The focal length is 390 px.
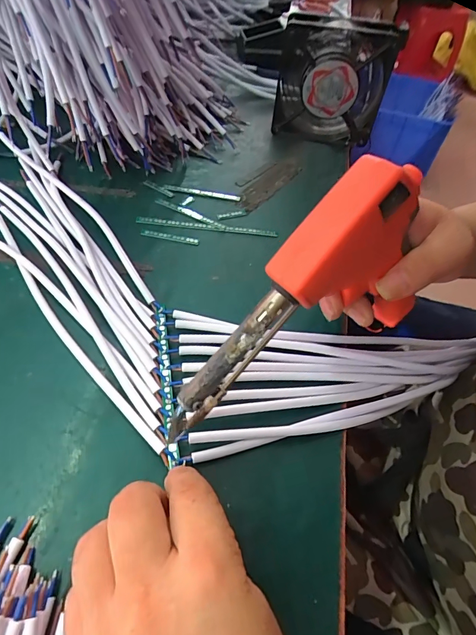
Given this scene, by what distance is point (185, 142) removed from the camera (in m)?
0.439

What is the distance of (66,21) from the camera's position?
325 mm

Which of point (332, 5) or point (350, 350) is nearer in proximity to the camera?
point (350, 350)

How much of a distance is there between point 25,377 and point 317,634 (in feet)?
0.751

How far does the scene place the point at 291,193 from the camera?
41.6 centimetres

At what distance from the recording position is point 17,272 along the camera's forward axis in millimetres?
320

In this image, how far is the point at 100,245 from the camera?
33.7 cm

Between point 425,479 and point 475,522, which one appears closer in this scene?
point 475,522

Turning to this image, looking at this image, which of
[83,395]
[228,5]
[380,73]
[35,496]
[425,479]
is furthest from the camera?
[228,5]

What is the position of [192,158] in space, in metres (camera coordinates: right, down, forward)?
(-0.051, -0.180, 0.436)

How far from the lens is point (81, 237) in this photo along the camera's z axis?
34.5cm

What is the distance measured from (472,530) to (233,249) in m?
0.281

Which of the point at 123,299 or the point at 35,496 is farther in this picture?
the point at 123,299

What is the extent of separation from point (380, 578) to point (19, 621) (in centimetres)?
29.2

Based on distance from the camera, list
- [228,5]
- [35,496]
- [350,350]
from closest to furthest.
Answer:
[35,496] < [350,350] < [228,5]

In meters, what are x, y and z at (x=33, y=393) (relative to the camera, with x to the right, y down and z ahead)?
(-0.135, 0.050, 0.258)

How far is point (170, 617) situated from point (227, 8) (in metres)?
0.812

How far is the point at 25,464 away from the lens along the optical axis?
0.234 metres

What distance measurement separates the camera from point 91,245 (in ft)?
1.114

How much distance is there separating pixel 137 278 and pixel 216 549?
0.221m

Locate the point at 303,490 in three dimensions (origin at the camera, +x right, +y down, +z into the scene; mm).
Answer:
(40, 105, 238)

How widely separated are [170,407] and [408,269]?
0.559 ft

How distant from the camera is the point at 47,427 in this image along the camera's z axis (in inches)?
9.70
